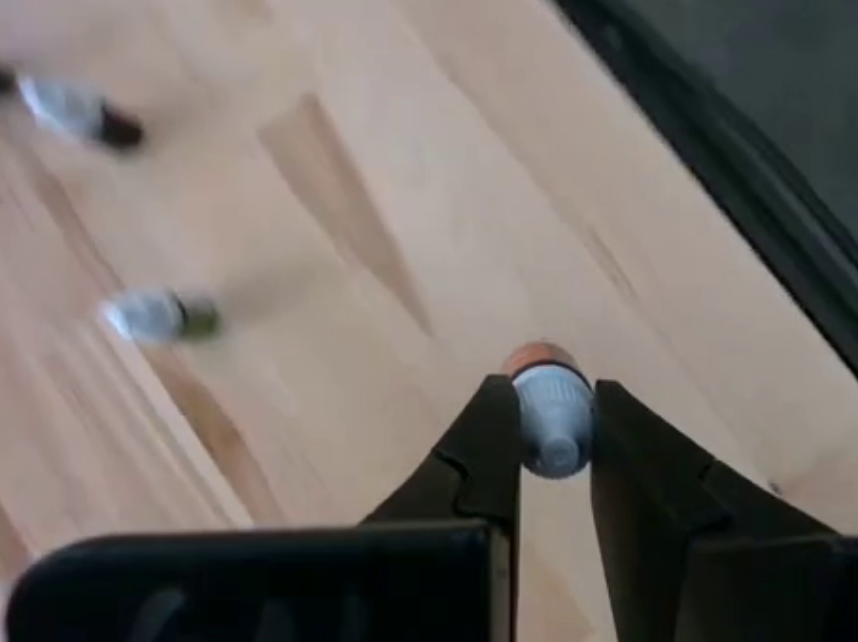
For the small bottle at column 67, row 106, is its width over 40 mm?
=> no
Work out how far the small bottle at column 67, row 106 is from the camera's viewpoint. Use millimeters. Just the number.
=> 229
